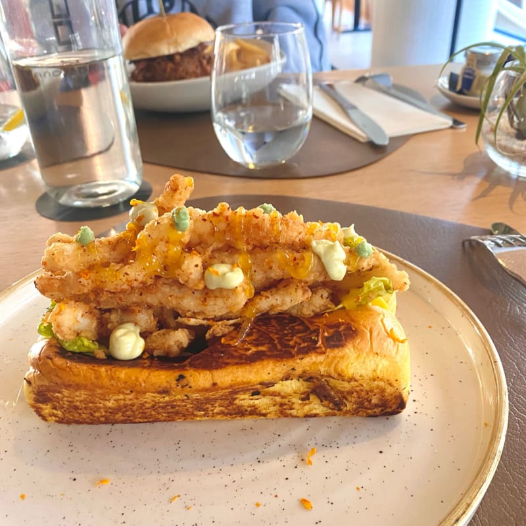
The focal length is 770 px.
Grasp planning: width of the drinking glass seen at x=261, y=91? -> 0.068 m
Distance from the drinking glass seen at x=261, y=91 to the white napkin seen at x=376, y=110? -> 0.130 m
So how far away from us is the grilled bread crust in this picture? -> 0.356 m
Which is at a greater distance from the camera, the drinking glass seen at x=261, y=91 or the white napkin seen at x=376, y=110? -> The white napkin
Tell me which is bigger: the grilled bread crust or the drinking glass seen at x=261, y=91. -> The grilled bread crust
